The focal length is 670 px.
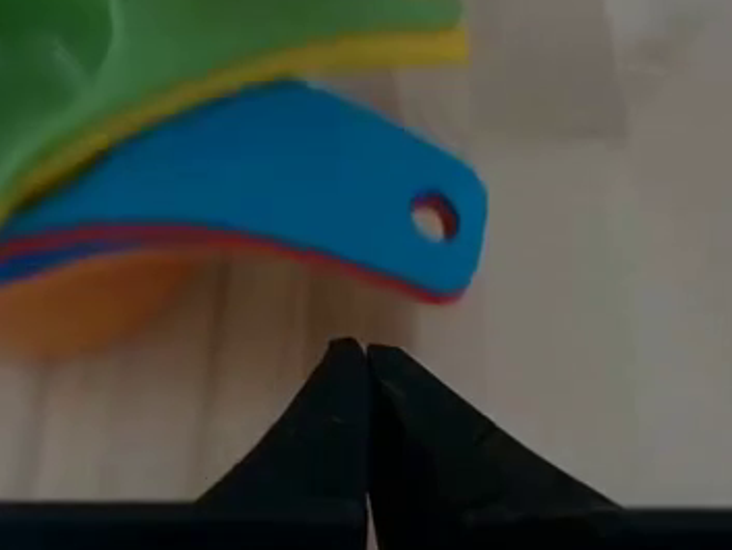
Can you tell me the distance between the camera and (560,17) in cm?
22.5

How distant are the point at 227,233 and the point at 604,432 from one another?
0.349ft

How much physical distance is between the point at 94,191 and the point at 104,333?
5.9 centimetres

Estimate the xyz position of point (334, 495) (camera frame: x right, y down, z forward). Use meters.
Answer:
(-0.003, 0.020, 0.061)

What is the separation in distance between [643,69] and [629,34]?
15 mm

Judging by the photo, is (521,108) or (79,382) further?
(521,108)

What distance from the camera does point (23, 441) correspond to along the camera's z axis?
0.501 feet

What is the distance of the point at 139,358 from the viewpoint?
16.4cm

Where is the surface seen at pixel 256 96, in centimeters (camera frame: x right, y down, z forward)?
(-2.1, -3.3, 12.4)

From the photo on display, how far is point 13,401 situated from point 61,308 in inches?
1.27

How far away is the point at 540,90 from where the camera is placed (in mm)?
211

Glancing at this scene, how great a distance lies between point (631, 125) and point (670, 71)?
0.028m

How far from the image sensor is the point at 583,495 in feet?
0.208

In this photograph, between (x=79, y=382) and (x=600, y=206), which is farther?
(x=600, y=206)

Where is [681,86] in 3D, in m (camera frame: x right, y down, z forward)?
(0.098, -0.059, 0.217)

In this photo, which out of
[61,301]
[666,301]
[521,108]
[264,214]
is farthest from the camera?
[521,108]

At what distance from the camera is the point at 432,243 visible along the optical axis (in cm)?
12.7

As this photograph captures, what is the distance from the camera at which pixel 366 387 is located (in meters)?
0.088

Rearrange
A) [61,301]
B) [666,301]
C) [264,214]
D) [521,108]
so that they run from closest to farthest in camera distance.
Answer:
[264,214] < [61,301] < [666,301] < [521,108]

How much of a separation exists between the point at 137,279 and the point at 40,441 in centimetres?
4.5

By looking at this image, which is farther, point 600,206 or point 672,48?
point 672,48

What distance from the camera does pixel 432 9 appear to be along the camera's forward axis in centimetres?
14.3

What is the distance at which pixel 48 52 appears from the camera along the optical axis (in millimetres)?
131
